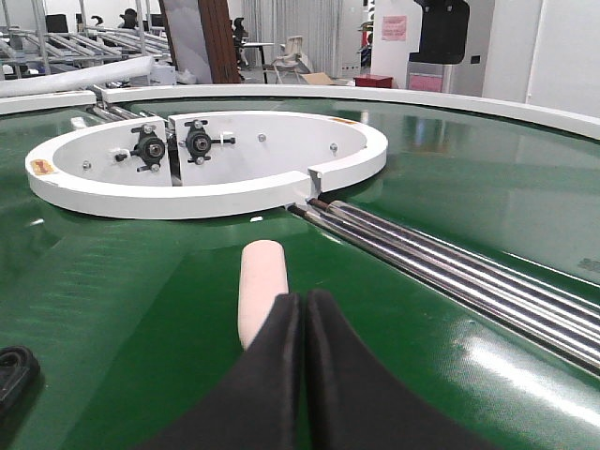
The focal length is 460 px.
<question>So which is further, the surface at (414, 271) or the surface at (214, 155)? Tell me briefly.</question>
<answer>The more distant is the surface at (214, 155).</answer>
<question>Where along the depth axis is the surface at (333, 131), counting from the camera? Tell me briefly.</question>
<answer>Approximately 1045 millimeters.</answer>
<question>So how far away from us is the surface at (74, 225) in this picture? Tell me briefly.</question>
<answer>599 millimeters.</answer>
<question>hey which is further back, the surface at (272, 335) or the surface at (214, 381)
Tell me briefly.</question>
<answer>The farther one is the surface at (214, 381).</answer>
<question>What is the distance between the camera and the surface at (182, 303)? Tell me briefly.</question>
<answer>437 millimeters or so.</answer>
